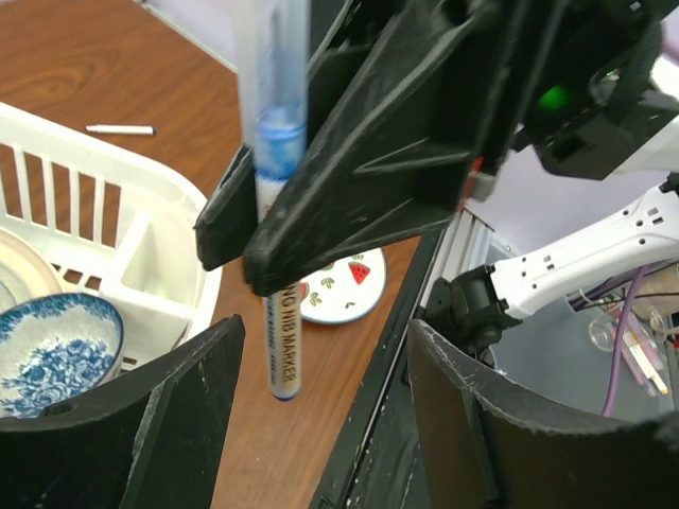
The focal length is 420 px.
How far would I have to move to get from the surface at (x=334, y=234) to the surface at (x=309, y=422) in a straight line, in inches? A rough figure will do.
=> I'd say 16 inches.
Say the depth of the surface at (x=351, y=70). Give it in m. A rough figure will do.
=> Approximately 0.12 meters.
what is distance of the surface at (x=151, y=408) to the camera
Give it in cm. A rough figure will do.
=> 8 centimeters, roughly.
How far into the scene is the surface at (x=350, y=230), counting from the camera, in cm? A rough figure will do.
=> 12 centimeters from the camera.
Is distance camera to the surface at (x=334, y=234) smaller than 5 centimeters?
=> no
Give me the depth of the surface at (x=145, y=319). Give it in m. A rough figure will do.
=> 0.37 meters or so.
